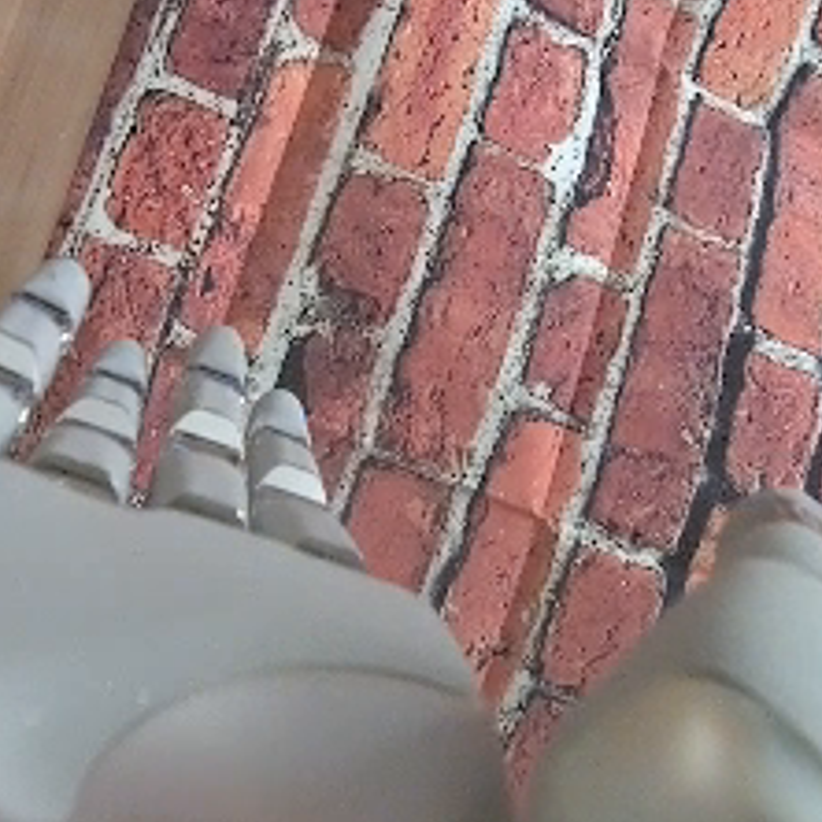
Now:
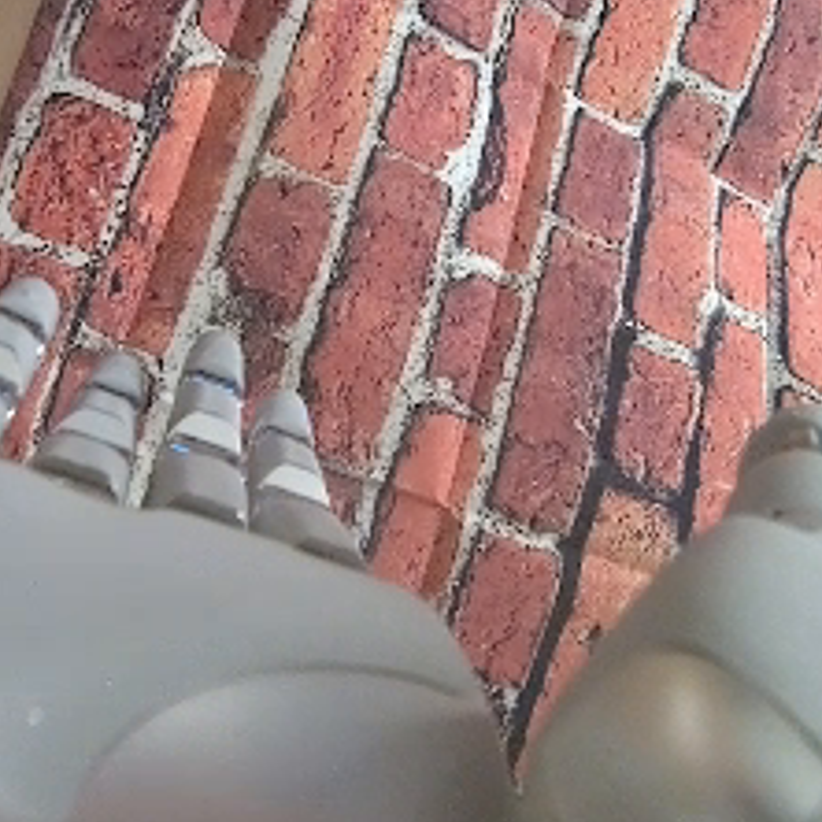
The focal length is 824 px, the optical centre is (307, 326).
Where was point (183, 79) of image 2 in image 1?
[277, 74]
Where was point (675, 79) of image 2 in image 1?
[807, 61]
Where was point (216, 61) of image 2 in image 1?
[311, 54]
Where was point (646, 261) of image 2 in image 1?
[768, 260]
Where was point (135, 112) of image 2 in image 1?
[228, 109]
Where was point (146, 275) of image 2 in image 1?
[237, 273]
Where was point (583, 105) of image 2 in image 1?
[701, 91]
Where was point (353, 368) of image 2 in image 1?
[446, 371]
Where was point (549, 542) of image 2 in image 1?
[652, 558]
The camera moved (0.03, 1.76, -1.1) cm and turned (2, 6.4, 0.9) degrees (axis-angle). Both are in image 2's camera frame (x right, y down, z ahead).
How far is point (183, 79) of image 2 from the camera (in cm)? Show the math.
Match in image 1: (277, 74)
Lens distortion: small, but non-square pixels can throw off triangulation
Depth ≈ 51.7 cm
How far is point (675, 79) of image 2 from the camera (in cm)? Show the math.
Match in image 1: (807, 61)
Lens distortion: small, but non-square pixels can throw off triangulation
Depth ≈ 61.0 cm
